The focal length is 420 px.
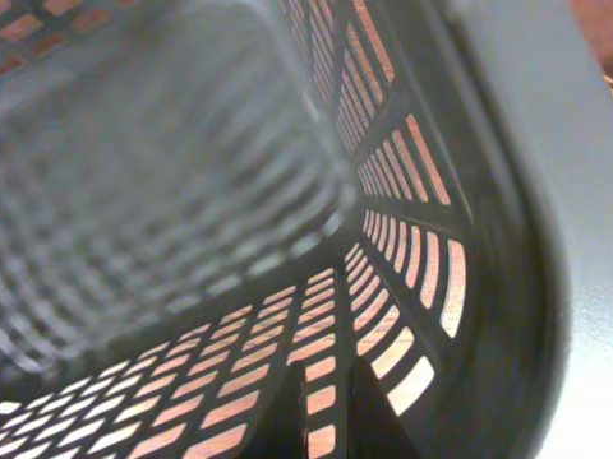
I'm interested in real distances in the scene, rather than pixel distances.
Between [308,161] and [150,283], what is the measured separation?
16.1 cm

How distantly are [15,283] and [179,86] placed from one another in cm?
21.3

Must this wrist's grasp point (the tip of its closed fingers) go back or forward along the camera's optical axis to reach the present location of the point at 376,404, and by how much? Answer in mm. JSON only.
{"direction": "back", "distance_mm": 24}

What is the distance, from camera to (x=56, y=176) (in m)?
0.341

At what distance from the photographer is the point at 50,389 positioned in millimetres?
358

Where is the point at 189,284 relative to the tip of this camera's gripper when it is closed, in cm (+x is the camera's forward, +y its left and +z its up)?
(24.3, 9.9, -1.0)

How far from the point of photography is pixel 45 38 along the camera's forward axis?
31.4 centimetres

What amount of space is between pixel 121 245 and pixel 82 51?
0.152 metres

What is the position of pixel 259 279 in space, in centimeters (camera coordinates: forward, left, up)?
(32.9, 3.6, -4.0)

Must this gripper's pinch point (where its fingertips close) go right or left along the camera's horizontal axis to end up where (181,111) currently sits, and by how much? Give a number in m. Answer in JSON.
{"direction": "left", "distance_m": 0.101}

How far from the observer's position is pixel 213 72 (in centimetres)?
31.7

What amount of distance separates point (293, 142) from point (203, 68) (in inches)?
3.45

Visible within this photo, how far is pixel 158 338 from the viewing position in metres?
0.346

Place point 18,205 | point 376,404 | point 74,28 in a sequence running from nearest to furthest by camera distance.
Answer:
1. point 376,404
2. point 74,28
3. point 18,205

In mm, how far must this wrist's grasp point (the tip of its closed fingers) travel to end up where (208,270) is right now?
253

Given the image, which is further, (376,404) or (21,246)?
(21,246)

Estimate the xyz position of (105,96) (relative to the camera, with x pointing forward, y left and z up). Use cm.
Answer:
(32.9, 15.4, 10.3)

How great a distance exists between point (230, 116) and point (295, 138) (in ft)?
0.172

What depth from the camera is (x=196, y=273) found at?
13.21 inches

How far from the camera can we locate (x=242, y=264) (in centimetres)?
33.0

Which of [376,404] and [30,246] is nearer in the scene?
[376,404]

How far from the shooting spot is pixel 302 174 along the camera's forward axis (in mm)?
316

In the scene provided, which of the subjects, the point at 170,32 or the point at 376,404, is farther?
the point at 170,32

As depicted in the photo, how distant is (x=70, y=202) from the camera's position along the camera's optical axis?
342 millimetres

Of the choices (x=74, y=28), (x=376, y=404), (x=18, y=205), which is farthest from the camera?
(x=18, y=205)

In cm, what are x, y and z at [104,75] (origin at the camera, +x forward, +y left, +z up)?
(32.7, 15.5, 11.8)

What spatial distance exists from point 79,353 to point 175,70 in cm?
24.5
